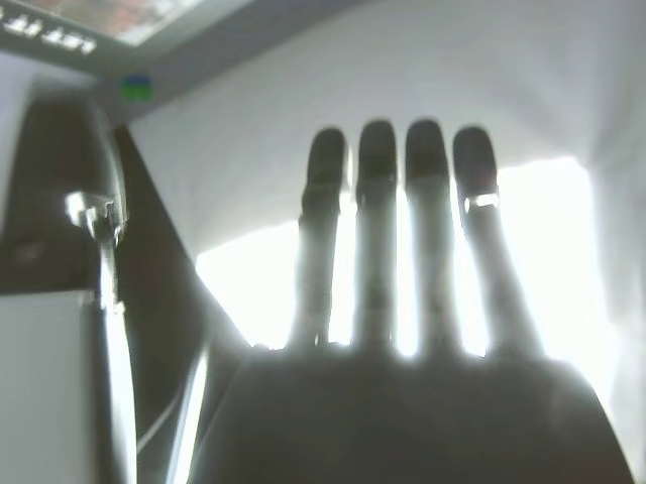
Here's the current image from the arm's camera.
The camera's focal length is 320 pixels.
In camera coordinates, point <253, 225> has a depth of 41 centimetres.
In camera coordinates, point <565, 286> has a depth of 31 centimetres.
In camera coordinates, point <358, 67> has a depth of 35 centimetres.
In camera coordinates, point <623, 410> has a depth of 31 centimetres.
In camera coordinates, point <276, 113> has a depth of 39 centimetres.
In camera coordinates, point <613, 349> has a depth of 31 centimetres.
